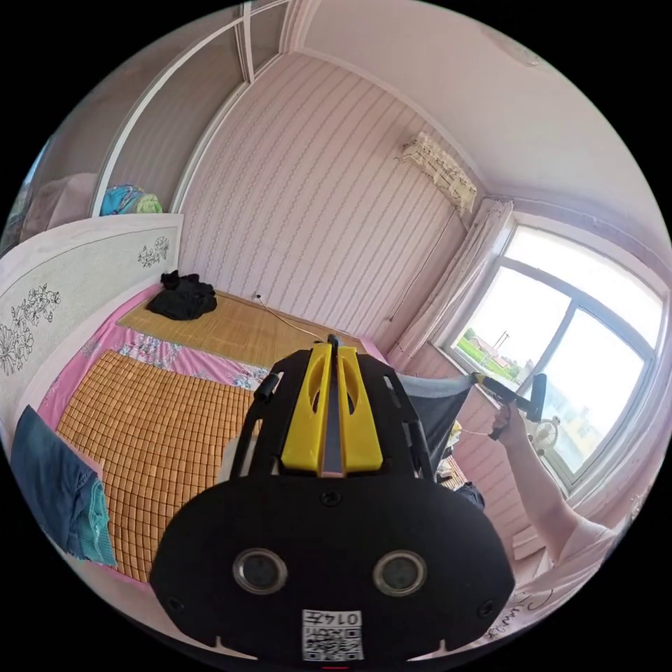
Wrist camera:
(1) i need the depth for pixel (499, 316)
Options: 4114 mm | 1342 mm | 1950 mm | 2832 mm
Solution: 1950 mm
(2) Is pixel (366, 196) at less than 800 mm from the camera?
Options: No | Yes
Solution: No
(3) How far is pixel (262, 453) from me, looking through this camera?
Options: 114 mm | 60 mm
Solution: 60 mm
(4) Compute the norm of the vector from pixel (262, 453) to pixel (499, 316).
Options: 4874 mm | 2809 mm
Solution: 2809 mm
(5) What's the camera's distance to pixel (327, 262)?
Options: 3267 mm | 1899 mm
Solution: 1899 mm
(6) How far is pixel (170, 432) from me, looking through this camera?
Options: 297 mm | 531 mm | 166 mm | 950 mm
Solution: 531 mm
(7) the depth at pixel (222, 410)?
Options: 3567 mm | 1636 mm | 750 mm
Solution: 750 mm
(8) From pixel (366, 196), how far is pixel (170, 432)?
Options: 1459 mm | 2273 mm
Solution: 2273 mm
